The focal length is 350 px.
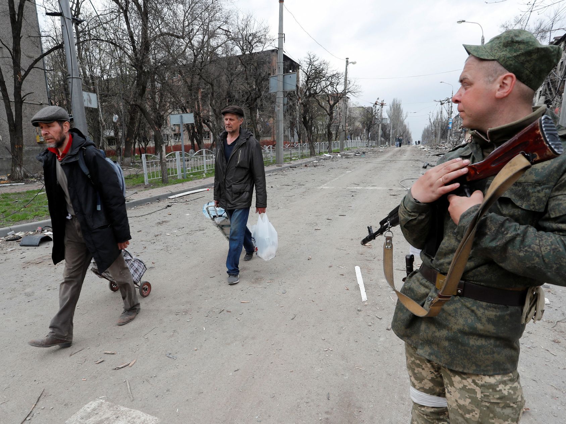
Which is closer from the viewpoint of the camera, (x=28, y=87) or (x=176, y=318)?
(x=176, y=318)

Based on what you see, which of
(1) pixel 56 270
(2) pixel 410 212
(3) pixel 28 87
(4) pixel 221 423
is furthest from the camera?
(3) pixel 28 87

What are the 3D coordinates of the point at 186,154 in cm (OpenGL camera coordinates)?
(-450, 269, -1585)

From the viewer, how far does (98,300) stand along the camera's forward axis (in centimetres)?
386

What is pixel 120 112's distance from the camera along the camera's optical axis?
84.2 ft

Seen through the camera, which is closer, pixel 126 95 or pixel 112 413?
pixel 112 413

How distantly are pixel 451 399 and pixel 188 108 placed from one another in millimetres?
24967

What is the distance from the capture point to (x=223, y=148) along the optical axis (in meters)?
4.38

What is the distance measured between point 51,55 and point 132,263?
86.7 ft

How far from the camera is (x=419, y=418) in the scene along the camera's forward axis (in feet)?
5.04

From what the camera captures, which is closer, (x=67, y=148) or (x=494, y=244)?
(x=494, y=244)

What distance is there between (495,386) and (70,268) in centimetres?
319

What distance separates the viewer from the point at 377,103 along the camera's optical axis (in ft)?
216

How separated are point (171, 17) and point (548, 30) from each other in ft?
43.3

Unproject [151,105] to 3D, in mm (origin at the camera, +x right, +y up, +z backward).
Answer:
(-7614, 6163, -19584)

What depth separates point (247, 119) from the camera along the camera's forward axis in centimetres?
2627

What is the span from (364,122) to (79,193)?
64.8 m

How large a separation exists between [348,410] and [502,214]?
1.70 metres

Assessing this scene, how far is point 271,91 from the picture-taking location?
2033 cm

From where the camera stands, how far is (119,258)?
3.29 m

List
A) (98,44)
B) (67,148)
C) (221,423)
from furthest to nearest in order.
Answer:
(98,44)
(67,148)
(221,423)

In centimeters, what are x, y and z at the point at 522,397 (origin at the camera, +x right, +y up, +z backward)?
(87, -67, -129)

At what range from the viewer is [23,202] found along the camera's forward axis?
967 cm
